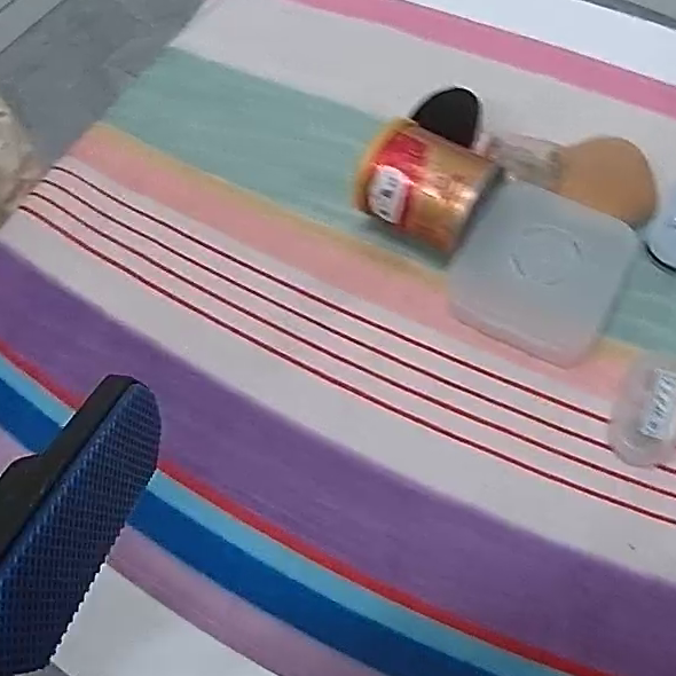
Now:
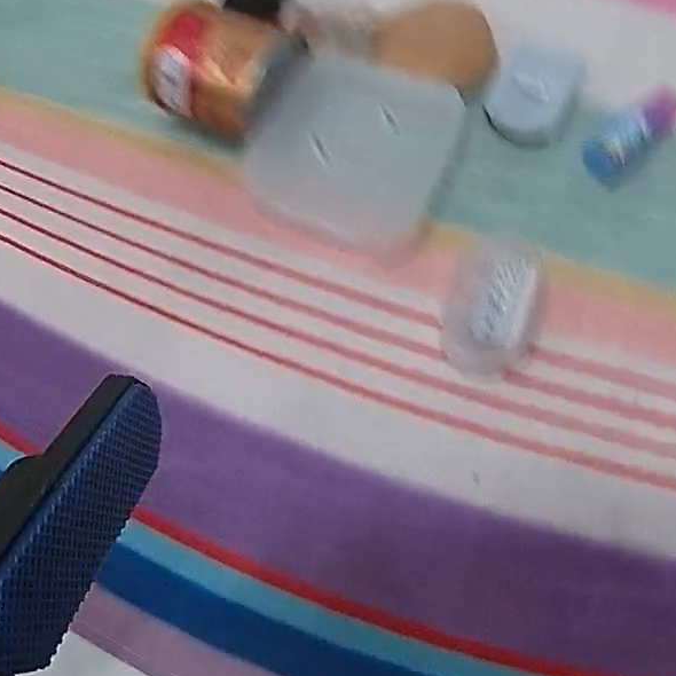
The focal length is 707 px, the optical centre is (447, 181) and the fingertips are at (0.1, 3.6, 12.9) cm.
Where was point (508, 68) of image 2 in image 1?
[665, 207]
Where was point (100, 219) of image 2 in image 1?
[299, 305]
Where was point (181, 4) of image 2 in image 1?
[396, 126]
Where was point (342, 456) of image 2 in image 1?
[521, 525]
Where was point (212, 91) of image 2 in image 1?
[428, 211]
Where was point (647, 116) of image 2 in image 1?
out of view
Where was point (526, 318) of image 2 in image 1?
out of view
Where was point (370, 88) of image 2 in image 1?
[559, 219]
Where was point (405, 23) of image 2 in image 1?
[583, 161]
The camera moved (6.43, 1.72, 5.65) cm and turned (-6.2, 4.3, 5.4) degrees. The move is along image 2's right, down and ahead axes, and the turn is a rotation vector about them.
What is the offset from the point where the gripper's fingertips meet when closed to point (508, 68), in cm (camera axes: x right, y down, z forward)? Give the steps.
Match in image 1: (665, 207)
Lens distortion: too large to triangulate
Depth ≈ 33.7 cm
Right of the camera = (x − centre x) × depth / focal length = (508 − 447) × 33.7 / 707 = 2.9 cm
Down from the camera = (y − centre y) × depth / focal length = (68 − 181) × 33.7 / 707 = -5.4 cm
Offset = (right, down, depth) − fingertips = (2.9, -5.4, 33.7) − (0.1, 3.6, 12.9) = (2.8, -9.0, 20.8) cm
Between the fingers? no
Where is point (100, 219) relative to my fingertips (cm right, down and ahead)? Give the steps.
Match in image 1: (299, 305)
Lens distortion: too large to triangulate
Depth ≈ 30.2 cm
Right of the camera ≈ -16.3 cm
Down from the camera ≈ 1.8 cm
Offset = (right, down, depth) − fingertips = (-16.3, 1.8, 30.2) − (0.1, 3.6, 12.9) = (-16.4, -1.8, 17.3) cm
Between the fingers? no
